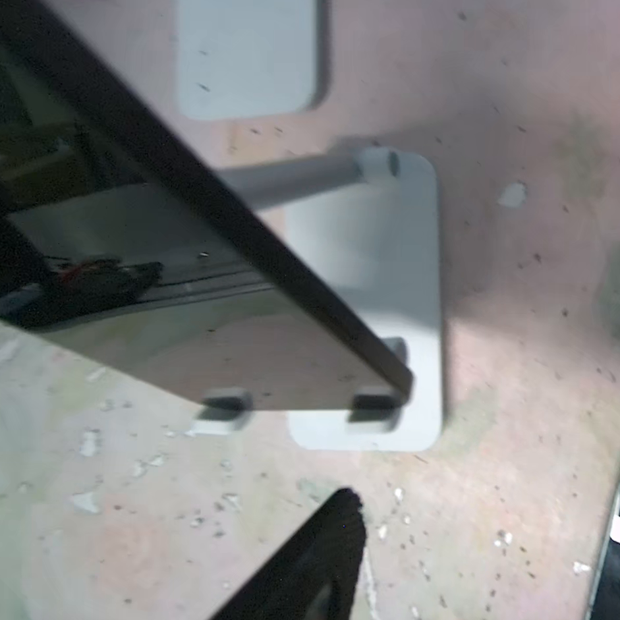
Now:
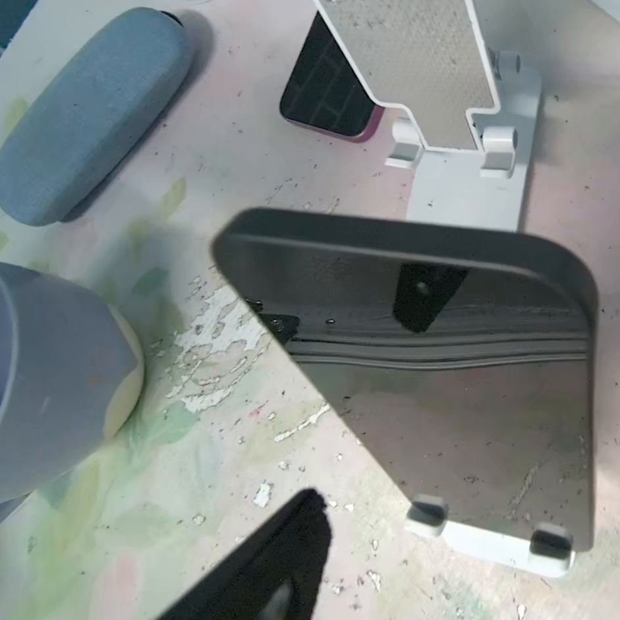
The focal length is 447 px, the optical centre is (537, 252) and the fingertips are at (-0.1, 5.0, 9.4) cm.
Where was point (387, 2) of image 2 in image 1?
out of view
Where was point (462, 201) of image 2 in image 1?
[240, 39]
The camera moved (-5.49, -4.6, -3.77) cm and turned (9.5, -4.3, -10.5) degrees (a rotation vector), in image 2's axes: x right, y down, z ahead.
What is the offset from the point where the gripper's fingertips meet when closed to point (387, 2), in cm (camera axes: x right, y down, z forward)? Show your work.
Match in image 1: out of view, so can't triangulate
Estimated depth: about 16.6 cm
Right of the camera: about -5.6 cm
Down from the camera: about -8.7 cm
From the fingertips = (right, down, depth) - fingertips = (-5.6, -8.7, 16.6) - (-0.1, 5.0, 9.4) = (-5.5, -13.7, 7.2) cm
Would closing now pinch that exact spot? no
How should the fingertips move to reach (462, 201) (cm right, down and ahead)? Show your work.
Match in image 1: (240, 39)
Lens distortion: small
Without the rotation = (240, 39) rotated by (-9.5, 4.3, 10.5) degrees = (336, 89)
Shift in x = 336 - 462 = -126 px
Pixels from centre = 336 - 537 = -201 px
Depth = (focal length * move right - pixels from centre * move ahead) / shift = (447 * (-5.49) - (-201) * (-3.77)) / (-126) = (-2454.03 - 757.77) / (-126) = -3211.8 / (-126) = 25.5 cm
Right of the camera = (x - centre x) * depth / focal length = (462 - 537) * 25.5 / 447 = -4.3 cm
Down from the camera = (y - centre y) * depth / focal length = (201 - 252) * 25.5 / 447 = -2.9 cm
From the fingertips = (right, down, depth) - fingertips = (-4.3, -2.9, 25.5) - (-0.1, 5.0, 9.4) = (-4.2, -7.9, 16.1) cm
Would closing now pinch that exact spot? no
